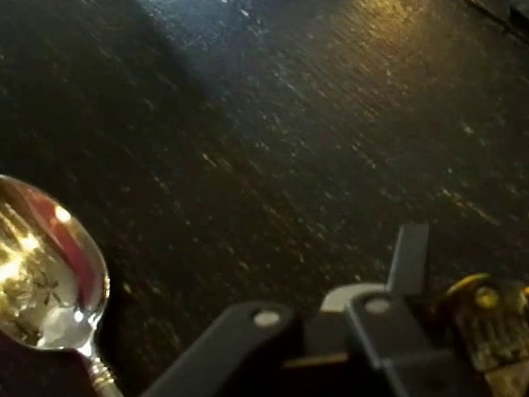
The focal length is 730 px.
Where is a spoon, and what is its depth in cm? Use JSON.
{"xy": [32, 260], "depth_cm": 23.6}
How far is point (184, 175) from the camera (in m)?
0.265
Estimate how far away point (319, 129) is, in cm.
26.1
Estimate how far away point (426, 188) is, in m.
0.243
